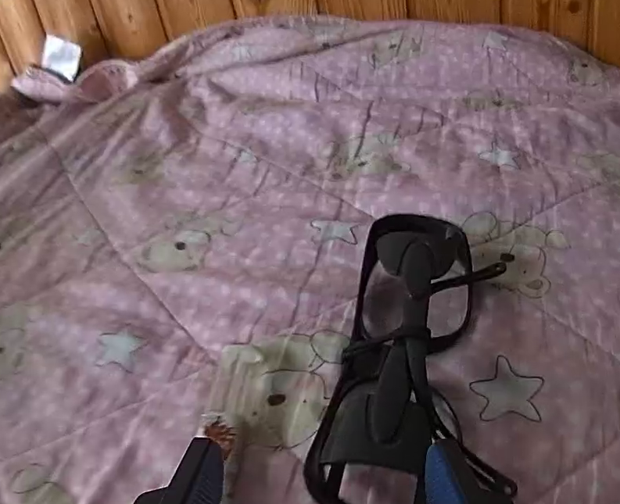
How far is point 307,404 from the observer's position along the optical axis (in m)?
0.18

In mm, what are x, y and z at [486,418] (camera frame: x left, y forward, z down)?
(-66, 164, 60)

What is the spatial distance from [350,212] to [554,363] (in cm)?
14.2

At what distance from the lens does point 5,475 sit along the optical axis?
17.6 centimetres

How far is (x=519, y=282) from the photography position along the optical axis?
21.3 centimetres

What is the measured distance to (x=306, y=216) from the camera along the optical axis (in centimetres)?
27.9

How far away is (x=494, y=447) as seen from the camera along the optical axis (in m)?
0.15

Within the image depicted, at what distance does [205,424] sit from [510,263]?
0.16 metres

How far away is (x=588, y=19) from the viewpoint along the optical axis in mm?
385

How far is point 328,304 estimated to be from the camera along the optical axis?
0.22m

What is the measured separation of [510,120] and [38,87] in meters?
0.56

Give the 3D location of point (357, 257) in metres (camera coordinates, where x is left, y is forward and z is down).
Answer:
(-0.024, 0.244, 0.003)

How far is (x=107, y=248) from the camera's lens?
0.30 m

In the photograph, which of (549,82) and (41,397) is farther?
(549,82)

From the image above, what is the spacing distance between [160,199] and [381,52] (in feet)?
0.78

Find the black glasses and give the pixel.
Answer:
(396, 370)

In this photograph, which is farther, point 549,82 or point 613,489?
point 549,82

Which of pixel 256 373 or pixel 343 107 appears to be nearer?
pixel 256 373
